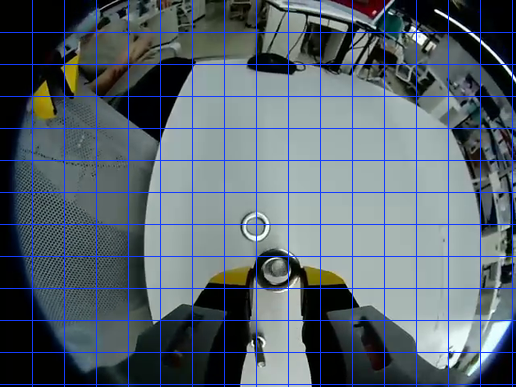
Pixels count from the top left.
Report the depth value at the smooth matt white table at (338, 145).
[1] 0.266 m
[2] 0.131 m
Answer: 1
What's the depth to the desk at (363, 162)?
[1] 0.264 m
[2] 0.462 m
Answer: 1
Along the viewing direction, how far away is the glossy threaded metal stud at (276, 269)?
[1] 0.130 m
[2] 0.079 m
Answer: 1
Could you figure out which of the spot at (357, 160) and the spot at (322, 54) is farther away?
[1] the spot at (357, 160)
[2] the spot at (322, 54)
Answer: 2
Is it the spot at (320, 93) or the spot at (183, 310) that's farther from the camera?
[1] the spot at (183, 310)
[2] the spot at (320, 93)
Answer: 2
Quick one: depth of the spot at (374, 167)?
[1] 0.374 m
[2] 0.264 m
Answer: 2
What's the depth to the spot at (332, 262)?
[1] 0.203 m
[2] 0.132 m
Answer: 1
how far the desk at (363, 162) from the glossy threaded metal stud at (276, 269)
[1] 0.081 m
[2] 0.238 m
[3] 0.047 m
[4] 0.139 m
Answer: 2
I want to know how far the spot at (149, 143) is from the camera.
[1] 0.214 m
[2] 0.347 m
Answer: 1
